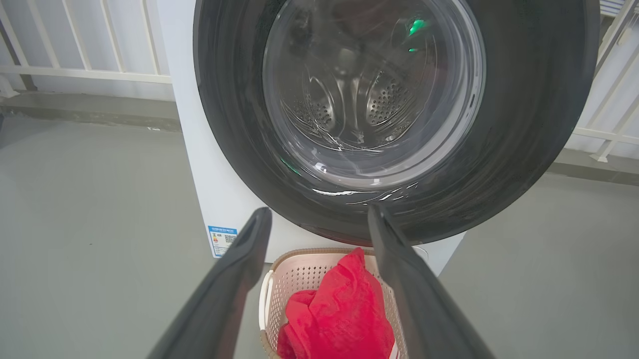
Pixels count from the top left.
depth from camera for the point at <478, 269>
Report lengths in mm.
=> Approximately 673 millimeters
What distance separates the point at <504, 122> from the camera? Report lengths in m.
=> Approximately 0.339 meters
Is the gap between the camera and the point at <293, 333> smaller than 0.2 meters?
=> Nope
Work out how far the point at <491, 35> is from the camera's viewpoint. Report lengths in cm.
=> Approximately 30.8 centimeters
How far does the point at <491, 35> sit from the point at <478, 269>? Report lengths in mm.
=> Approximately 622 millimeters
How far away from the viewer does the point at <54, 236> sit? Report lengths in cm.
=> Approximately 63.5 centimeters
